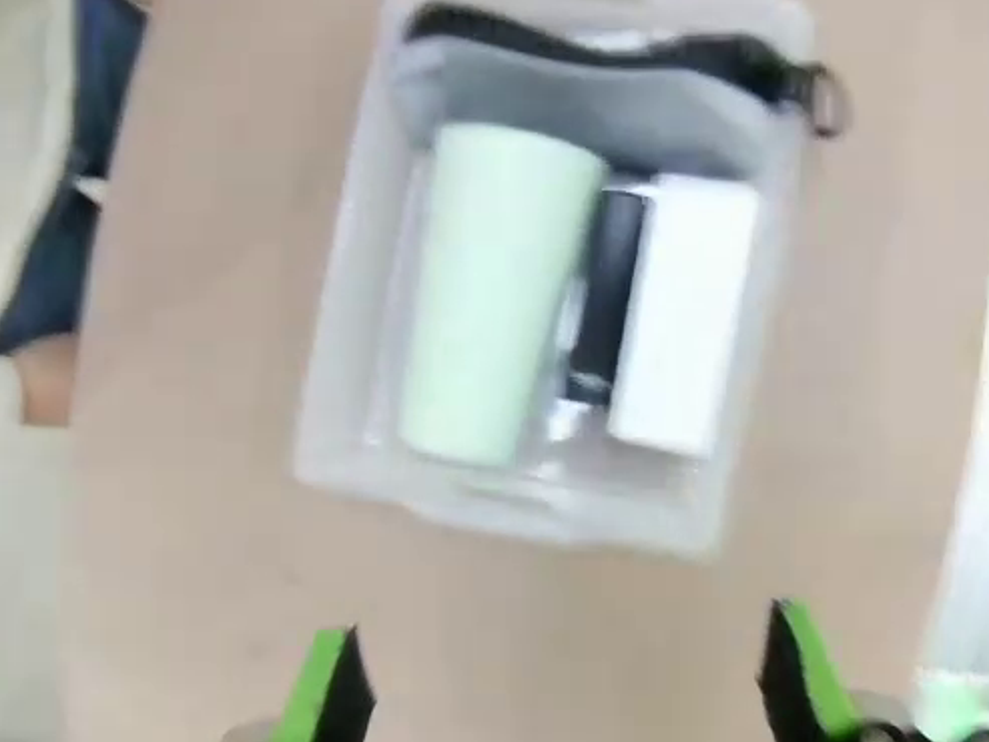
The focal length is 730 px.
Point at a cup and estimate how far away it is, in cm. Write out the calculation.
Position in the image: (488, 293)
Edges: (459, 460), (525, 132)
Size in pixels = √((525 - 459)² + (460 - 132)²) = 335 px
True size ≈ 16.9 cm
Distance from the camera = focal length × true size / size in pixels = 730 × 16.9 / 335 = 36.8 cm
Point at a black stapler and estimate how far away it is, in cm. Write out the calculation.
Position in the image: (610, 293)
Edges: (583, 402), (623, 191)
Size in pixels = √((623 - 583)² + (402 - 191)²) = 215 px
True size ≈ 11.2 cm
Distance from the camera = focal length × true size / size in pixels = 730 × 11.2 / 215 = 38.0 cm
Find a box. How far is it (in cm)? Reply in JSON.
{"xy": [687, 315], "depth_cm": 33.6}
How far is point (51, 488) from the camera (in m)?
1.37
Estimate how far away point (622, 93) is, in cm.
31.4
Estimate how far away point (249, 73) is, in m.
0.42
